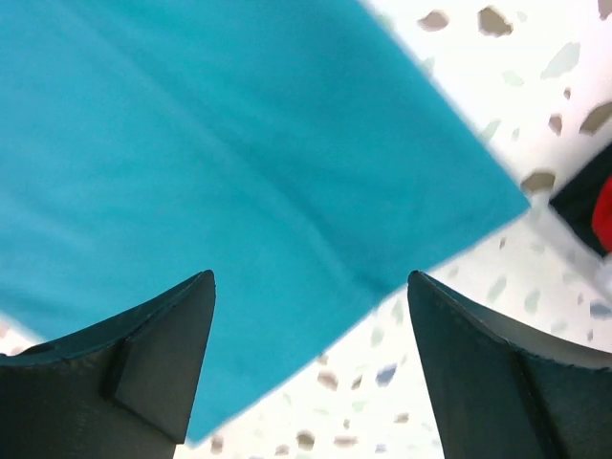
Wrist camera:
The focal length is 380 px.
| the spot at <107, 237> distance from lens | 25 centimetres. |
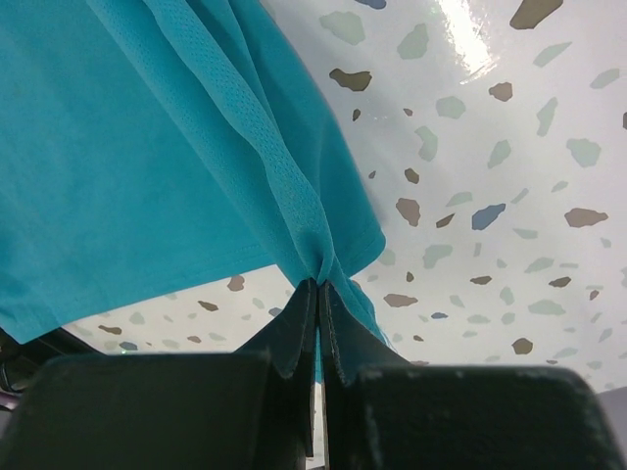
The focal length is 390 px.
| the spot at <523, 212> distance from lens | 22 centimetres. |
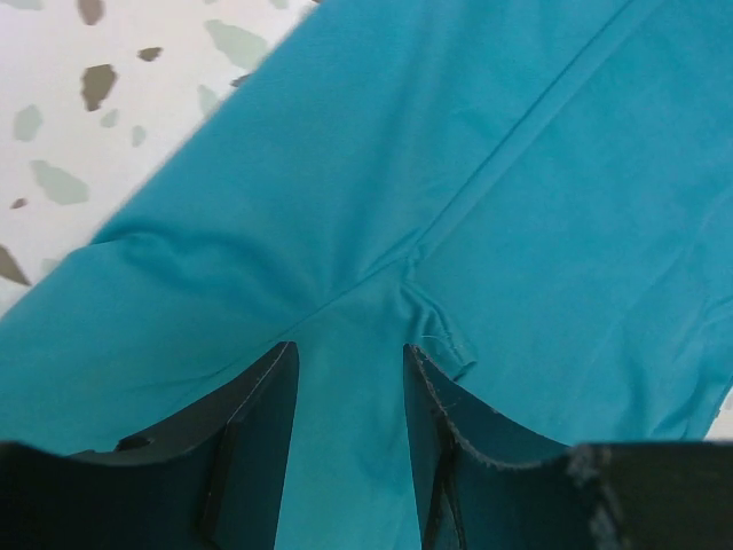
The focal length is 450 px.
| the spot at <255, 378> distance from lens | 11 centimetres. |
